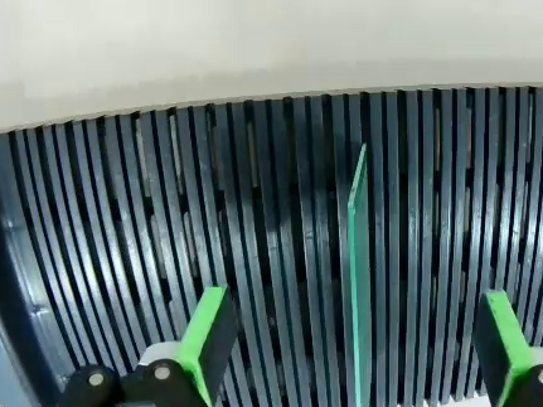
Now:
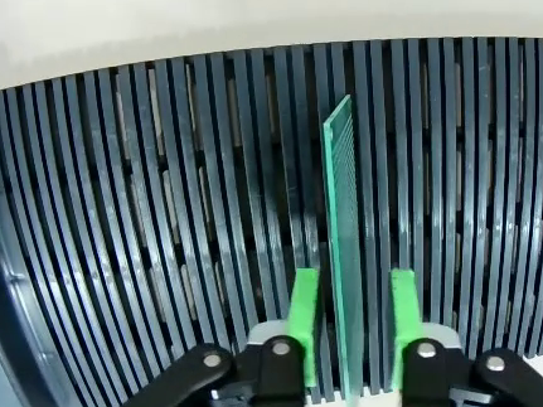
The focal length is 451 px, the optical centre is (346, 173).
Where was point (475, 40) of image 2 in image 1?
[487, 91]
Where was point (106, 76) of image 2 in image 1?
[127, 121]
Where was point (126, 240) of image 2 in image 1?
[147, 275]
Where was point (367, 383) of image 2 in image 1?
[373, 406]
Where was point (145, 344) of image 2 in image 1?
hidden
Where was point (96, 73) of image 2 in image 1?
[117, 118]
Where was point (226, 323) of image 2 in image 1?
[241, 351]
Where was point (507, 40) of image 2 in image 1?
[517, 90]
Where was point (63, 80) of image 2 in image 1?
[84, 123]
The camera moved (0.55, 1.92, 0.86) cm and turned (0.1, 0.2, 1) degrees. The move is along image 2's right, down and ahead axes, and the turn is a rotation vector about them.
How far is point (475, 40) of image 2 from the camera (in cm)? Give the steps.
Same point in image 1: (487, 91)
Lens distortion: too large to triangulate
Depth by eye ≈ 18.4 cm
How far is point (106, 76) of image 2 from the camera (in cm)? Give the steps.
Same point in image 1: (127, 121)
Lens distortion: too large to triangulate
Depth by eye ≈ 16.1 cm
